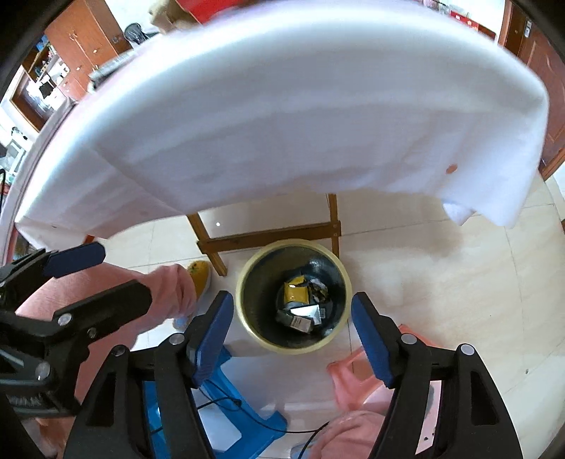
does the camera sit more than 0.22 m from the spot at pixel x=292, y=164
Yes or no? no
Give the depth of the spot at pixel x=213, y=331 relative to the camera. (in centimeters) 8.3 cm
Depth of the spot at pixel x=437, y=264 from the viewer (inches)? 23.1 in
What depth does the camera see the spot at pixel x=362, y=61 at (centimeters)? 7.2 cm
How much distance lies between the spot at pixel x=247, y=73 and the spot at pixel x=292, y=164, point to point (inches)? 2.8 in
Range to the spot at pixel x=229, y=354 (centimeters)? 58.5 cm
